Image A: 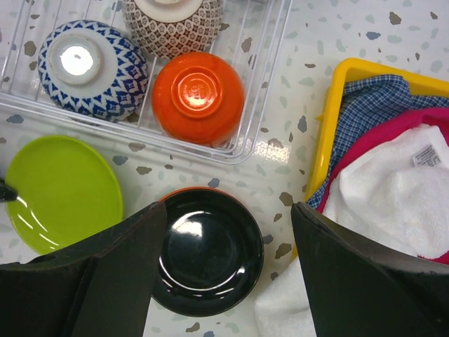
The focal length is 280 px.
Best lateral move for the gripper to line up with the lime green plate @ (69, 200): left.
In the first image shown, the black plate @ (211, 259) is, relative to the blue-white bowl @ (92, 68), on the right.
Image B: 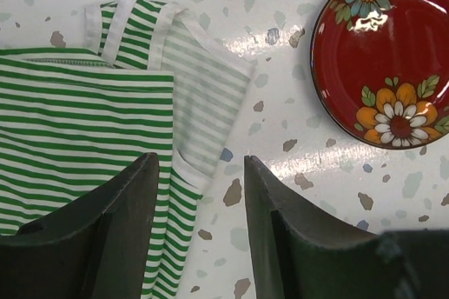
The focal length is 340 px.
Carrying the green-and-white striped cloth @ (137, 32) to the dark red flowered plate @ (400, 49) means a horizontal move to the right in the frame.
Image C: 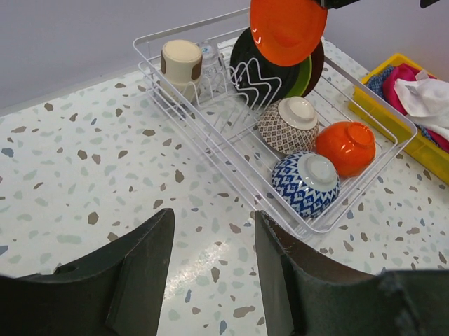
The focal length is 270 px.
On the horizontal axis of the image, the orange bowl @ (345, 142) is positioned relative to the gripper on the right.
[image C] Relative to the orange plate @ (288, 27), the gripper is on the left.
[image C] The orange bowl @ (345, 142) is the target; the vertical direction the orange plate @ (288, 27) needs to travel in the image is down.
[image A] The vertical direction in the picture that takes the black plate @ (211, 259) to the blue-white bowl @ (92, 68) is up.
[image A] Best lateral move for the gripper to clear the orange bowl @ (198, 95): right.
